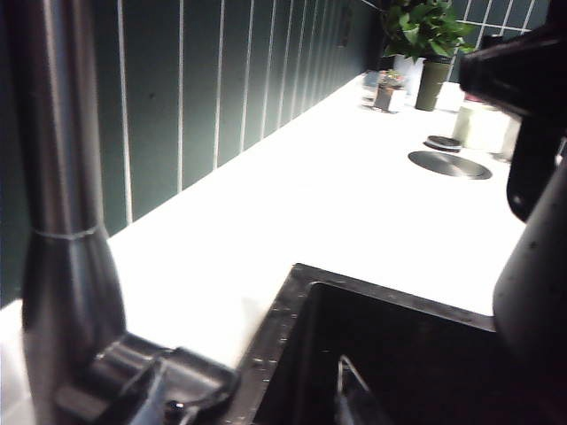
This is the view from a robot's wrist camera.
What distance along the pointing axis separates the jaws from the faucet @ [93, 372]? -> 1.8 inches
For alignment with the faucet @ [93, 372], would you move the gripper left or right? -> left
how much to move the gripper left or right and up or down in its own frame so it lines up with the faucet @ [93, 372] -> 2.7 inches to the left; 2.1 inches down
